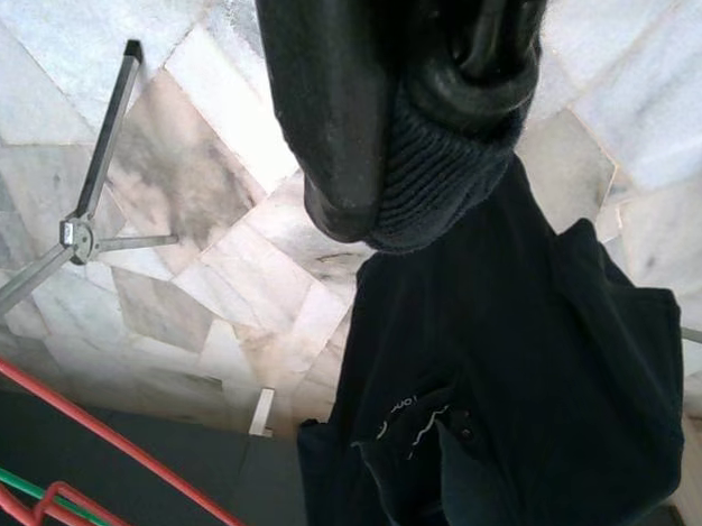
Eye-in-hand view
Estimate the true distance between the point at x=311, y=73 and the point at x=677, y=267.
about 1095 mm
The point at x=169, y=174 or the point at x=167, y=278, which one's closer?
the point at x=169, y=174
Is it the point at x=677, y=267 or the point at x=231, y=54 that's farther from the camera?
the point at x=677, y=267
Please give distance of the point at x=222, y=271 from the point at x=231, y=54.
about 469 mm
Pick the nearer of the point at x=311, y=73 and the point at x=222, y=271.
the point at x=311, y=73
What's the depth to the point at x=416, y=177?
about 67 mm
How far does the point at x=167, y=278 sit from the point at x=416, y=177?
about 1076 mm
